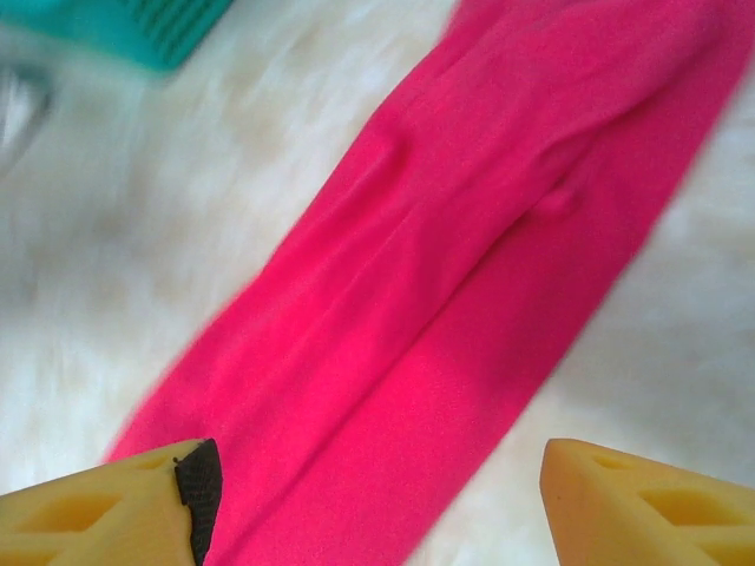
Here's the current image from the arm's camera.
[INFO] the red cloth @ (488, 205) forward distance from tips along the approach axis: 149 mm
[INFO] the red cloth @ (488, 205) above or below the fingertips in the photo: above
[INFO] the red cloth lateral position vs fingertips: right by 53 mm
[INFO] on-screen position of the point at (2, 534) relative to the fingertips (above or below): below
